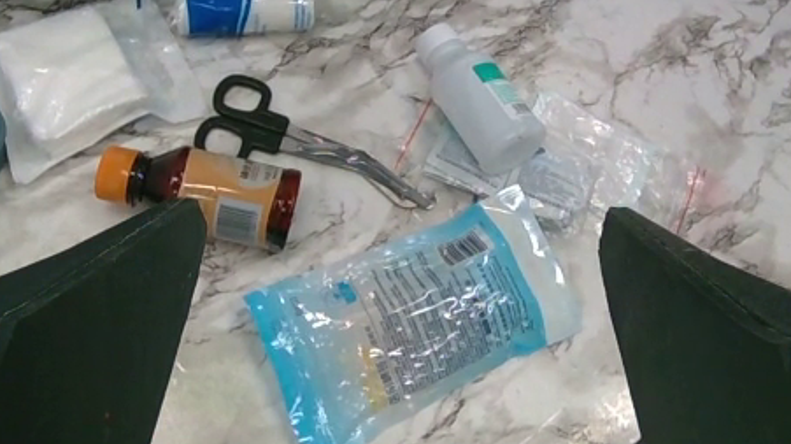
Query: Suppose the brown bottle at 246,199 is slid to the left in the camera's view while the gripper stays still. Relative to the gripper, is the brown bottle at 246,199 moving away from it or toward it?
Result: away from it
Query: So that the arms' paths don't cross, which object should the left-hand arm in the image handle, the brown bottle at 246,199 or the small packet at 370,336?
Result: the brown bottle
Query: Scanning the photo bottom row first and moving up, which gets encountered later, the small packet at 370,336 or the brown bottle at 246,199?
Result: the brown bottle
